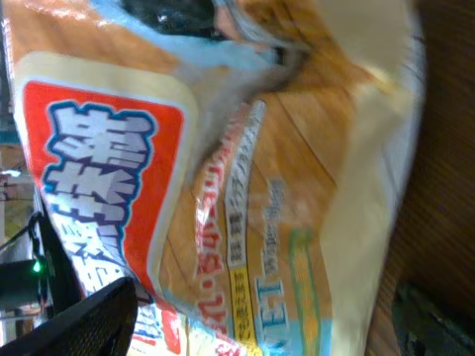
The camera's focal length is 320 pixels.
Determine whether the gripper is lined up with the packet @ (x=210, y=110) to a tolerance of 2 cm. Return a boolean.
false
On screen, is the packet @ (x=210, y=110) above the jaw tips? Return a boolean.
true
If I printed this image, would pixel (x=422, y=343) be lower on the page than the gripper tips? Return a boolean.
true
